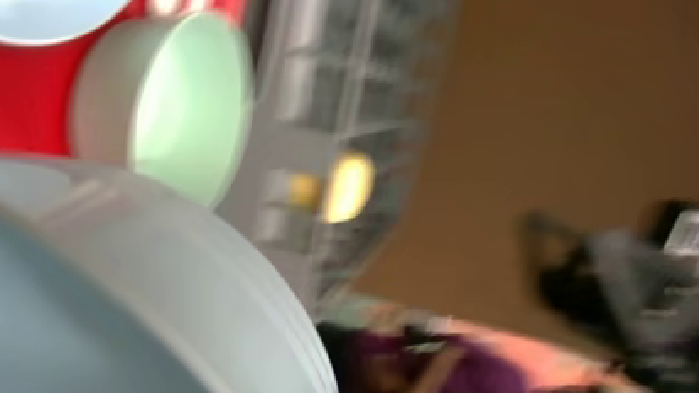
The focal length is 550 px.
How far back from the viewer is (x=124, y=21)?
0.28 metres

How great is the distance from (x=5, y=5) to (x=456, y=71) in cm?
81.5

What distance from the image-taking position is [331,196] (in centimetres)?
41.8

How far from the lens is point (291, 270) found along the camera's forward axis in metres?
0.43

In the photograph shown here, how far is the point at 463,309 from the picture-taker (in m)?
1.01

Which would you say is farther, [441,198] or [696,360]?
[441,198]

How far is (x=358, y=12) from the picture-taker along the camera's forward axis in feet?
1.28

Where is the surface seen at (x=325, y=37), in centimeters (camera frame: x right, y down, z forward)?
(-1.8, -11.4, 40.2)

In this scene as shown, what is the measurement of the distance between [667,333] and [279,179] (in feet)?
0.94

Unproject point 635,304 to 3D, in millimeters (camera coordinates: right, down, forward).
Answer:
(184, 70, 349)

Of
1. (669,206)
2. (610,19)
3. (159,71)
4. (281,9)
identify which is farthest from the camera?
(610,19)

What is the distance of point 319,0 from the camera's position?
0.39m

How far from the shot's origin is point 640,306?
34.9 cm

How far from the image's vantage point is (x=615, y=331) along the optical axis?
0.38 meters

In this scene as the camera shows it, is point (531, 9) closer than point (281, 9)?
No

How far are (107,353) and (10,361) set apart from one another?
0.02 meters

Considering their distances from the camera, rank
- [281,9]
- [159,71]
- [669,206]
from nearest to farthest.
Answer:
[159,71] → [281,9] → [669,206]

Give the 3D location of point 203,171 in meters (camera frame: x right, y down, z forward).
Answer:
(-0.091, -0.015, 0.342)

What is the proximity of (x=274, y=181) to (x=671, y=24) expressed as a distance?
2.507ft

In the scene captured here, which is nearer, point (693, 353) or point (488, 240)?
point (693, 353)

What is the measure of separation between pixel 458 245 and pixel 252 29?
2.254 feet

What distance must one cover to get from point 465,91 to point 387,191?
0.796ft

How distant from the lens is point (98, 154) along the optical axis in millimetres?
255
